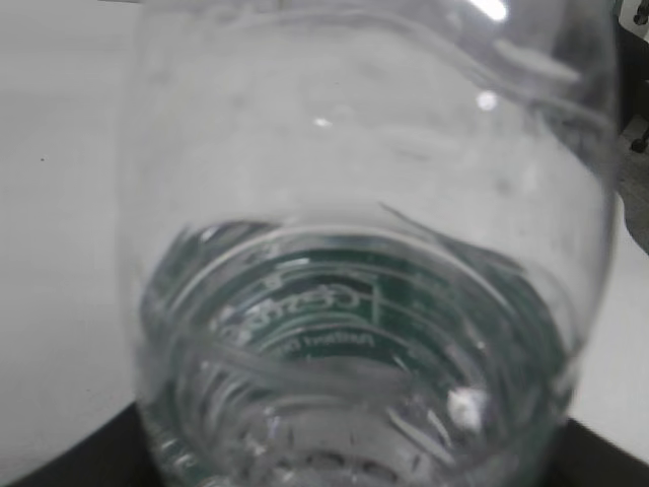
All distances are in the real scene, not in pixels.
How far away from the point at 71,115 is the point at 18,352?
156mm

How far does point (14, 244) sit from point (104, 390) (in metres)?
0.079

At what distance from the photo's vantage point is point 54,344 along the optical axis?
0.172 m

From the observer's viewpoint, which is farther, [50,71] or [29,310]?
[50,71]

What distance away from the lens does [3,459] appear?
5.58 inches

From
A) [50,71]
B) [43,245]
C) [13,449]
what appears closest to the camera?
[13,449]

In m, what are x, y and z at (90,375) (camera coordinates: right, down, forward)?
(-0.079, 0.049, 0.167)

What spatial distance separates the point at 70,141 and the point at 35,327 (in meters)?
0.119

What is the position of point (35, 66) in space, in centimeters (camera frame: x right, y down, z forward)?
(-18.0, -10.1, 31.0)

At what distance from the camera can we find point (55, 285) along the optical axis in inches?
7.49

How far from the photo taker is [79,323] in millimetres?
181

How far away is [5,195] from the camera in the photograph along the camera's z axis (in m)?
0.219

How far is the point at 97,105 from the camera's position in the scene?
0.291 m

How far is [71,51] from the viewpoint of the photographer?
0.333 m

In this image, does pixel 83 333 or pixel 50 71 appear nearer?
pixel 83 333

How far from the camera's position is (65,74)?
30.9cm

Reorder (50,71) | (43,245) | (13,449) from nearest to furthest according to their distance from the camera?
(13,449) < (43,245) < (50,71)

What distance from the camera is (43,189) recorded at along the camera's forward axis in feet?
0.747

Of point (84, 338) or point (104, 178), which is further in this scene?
point (104, 178)

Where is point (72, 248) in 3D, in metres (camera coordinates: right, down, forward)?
(-0.105, 0.008, 0.206)

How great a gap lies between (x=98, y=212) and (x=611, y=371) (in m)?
0.234

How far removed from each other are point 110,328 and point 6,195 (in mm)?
88

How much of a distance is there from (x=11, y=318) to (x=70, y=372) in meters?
0.032
